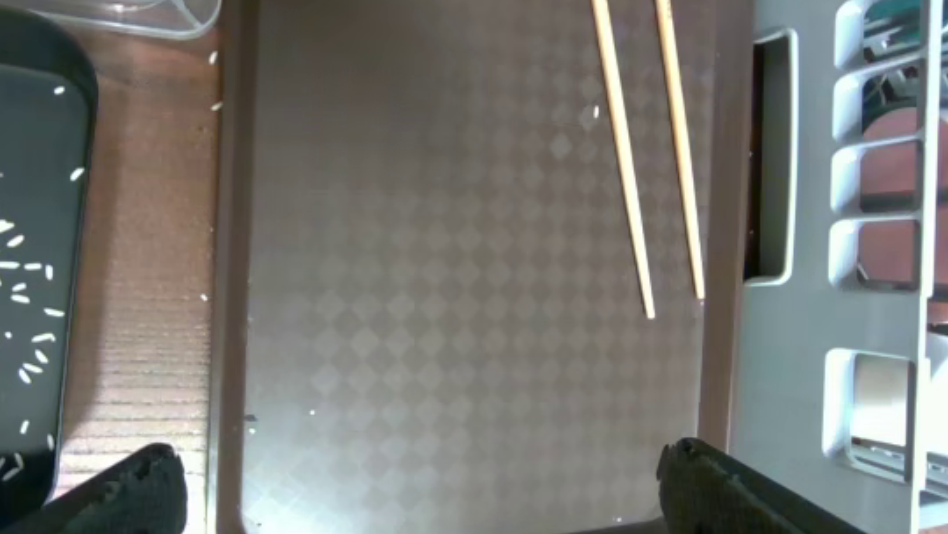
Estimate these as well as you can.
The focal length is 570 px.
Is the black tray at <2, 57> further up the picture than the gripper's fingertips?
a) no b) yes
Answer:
b
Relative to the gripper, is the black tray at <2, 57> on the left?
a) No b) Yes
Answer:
b
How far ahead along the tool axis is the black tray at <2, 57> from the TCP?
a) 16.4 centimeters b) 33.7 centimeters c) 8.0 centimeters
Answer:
a
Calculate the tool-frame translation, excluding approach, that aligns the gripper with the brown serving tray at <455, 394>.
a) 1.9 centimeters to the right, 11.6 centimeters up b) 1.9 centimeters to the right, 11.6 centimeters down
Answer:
b
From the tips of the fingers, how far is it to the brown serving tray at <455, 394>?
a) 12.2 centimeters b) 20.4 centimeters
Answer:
b
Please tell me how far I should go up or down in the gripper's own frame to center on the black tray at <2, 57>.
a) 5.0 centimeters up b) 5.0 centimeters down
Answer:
a
